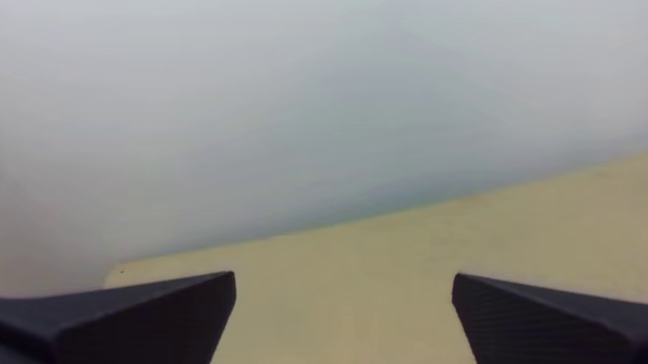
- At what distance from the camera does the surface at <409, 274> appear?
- around 41.4 cm
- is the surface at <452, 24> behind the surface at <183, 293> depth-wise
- yes
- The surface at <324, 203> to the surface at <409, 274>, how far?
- around 21.4 cm
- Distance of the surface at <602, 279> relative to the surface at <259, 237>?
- around 49.4 cm
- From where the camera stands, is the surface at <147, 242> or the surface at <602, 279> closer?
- the surface at <602, 279>
